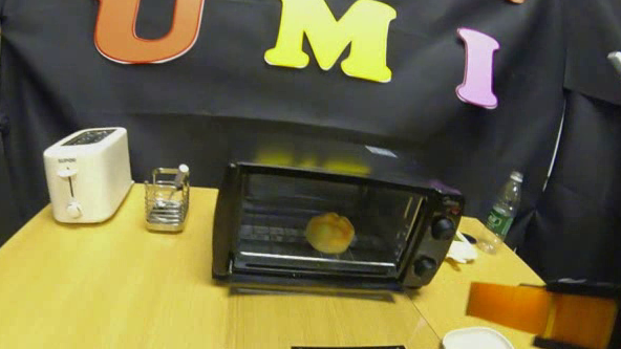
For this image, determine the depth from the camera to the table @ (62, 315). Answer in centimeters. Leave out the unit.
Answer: 26.9
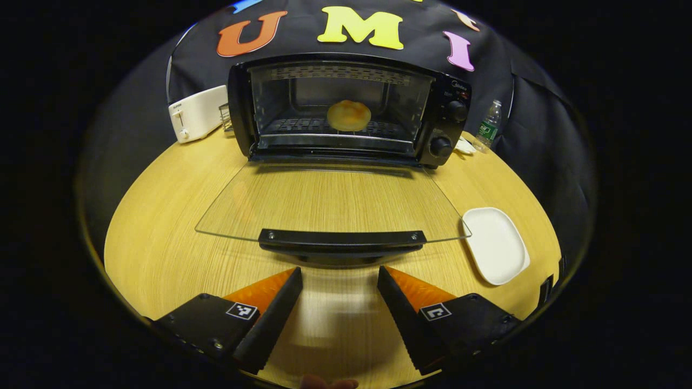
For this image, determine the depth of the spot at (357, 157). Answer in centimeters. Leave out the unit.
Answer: 22.7
